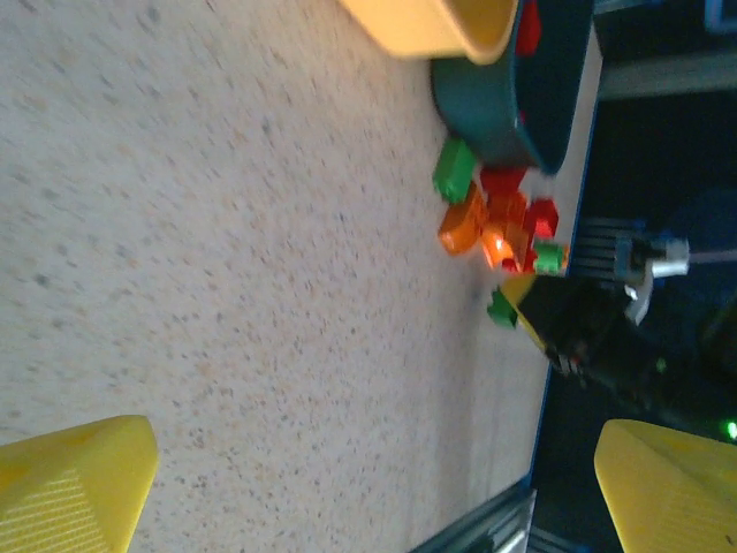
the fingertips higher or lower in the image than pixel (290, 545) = Higher
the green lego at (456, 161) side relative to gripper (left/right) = Right
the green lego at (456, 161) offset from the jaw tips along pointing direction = 28.2 centimetres
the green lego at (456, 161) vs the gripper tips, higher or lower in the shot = Higher
